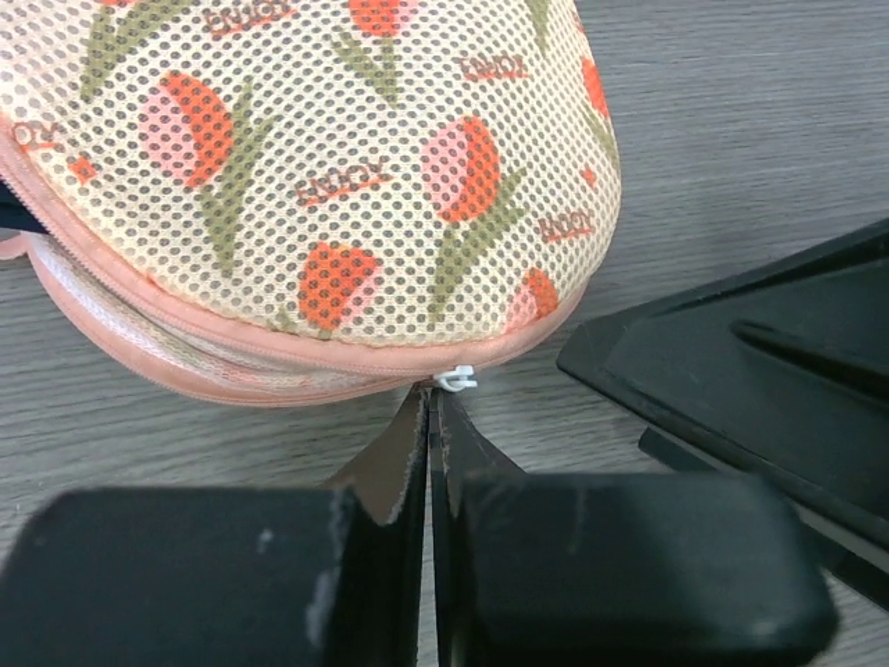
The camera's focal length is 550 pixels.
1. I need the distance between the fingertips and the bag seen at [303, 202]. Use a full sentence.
From the end effector fingertips to the bag seen at [303, 202] it is 6.2 cm.
